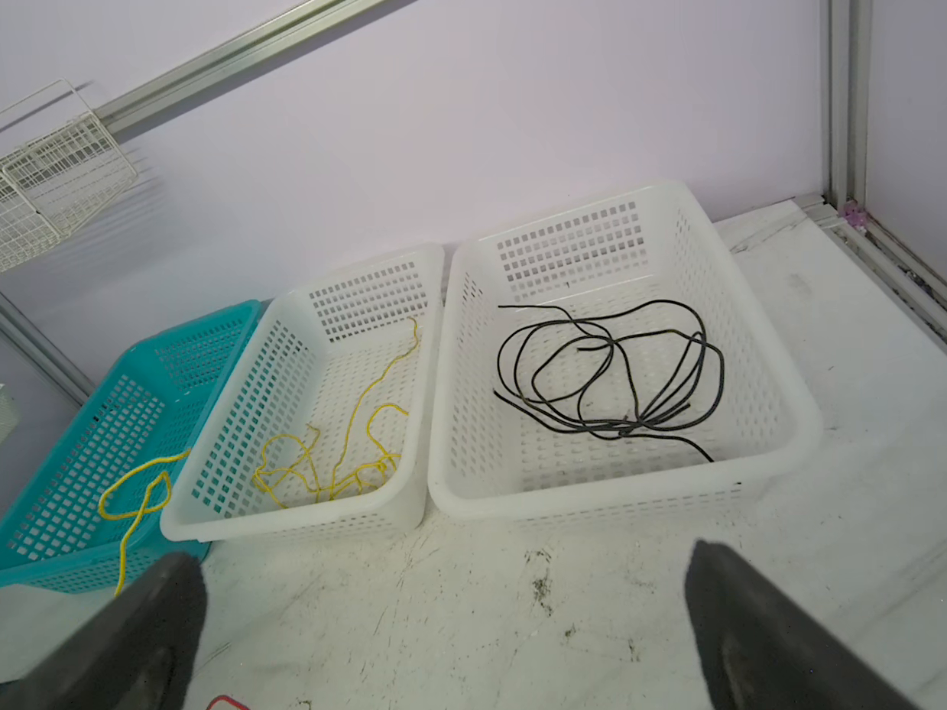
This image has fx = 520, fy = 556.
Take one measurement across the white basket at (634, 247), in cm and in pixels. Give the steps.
Actual size ≈ 26.5 cm
Opposite edges: (438, 374), (776, 336)
Apparent size = √((776 - 438)² + (374 - 336)²) = 340 px
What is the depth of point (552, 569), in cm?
41.3
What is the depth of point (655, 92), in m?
0.582
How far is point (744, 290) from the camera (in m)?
0.404
